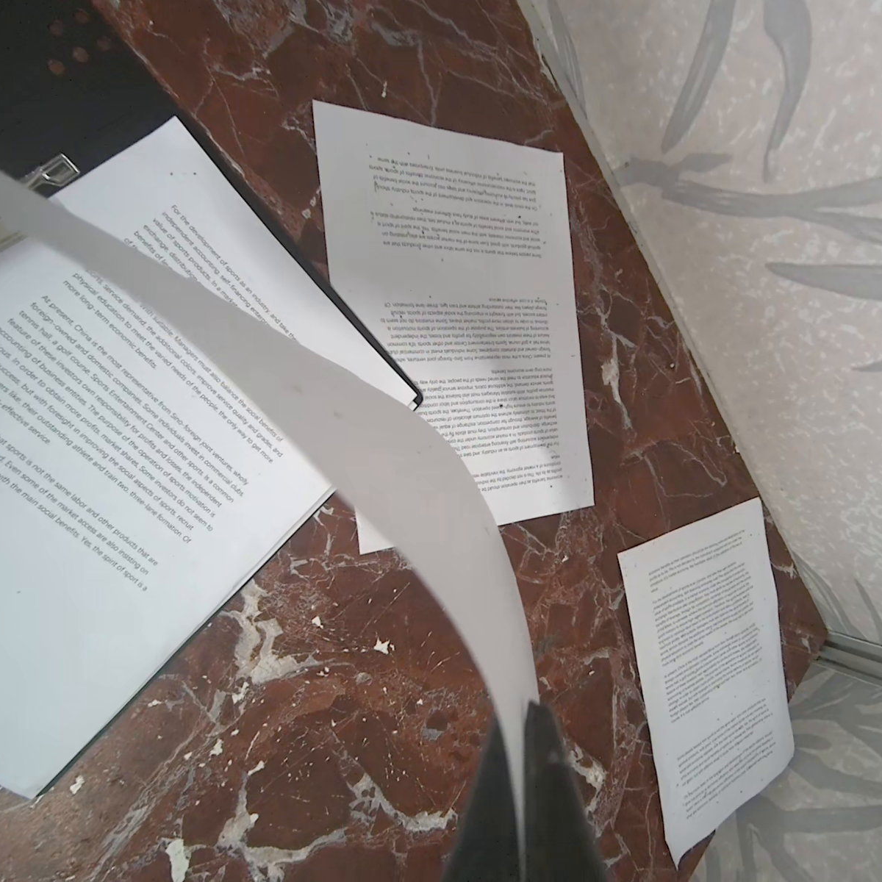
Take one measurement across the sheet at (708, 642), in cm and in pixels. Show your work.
Actual size ≈ 29.7 cm
Edge pixels: (688, 525), (737, 808)
Size in the image = √((737 − 688)² + (808 − 525)²) = 287 px
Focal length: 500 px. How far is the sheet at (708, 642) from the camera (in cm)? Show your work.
Distance = focal length × actual size / size in the image = 500 × 29.7 / 287 = 51.7 cm
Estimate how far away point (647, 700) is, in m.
0.479
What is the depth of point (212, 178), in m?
0.310
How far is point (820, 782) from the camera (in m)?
0.554
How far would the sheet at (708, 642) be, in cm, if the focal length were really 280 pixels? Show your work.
Distance = focal length × actual size / size in the image = 280 × 29.7 / 287 = 29.0 cm
